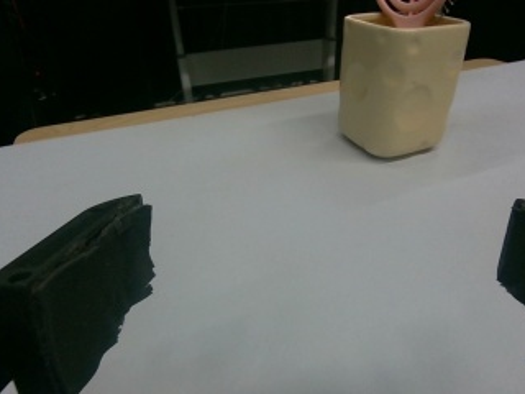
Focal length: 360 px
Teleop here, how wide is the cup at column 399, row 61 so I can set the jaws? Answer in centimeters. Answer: 9.8 cm.
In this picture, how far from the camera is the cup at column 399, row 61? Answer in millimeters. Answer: 269 mm.
